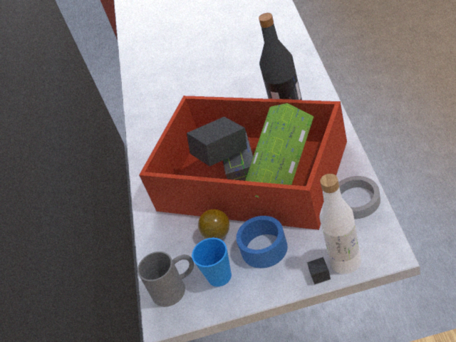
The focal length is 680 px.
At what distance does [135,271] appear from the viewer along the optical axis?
8.785 ft

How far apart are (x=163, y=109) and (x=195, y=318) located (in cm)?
67.1

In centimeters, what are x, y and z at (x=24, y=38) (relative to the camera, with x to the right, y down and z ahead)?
(-63.3, -41.1, 212.8)

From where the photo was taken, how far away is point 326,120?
1.51 meters

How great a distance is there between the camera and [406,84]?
3.05 m

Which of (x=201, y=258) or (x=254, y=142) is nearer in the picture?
(x=201, y=258)

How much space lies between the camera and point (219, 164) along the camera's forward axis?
1.60 m

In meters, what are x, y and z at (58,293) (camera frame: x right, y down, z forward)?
(-0.435, 0.314, 1.749)

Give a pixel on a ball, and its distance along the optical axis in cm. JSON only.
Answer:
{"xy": [214, 224], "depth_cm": 139.4}

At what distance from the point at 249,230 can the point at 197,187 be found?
14.1 centimetres

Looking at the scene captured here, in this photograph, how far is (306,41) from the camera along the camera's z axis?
73.19 inches

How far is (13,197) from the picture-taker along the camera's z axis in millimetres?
1641

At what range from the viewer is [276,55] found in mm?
1479

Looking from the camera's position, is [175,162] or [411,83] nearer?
[175,162]

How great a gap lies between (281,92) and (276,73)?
55mm

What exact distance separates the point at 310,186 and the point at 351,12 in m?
2.44

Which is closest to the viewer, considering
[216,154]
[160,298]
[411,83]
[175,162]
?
[160,298]

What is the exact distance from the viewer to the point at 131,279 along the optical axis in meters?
2.58
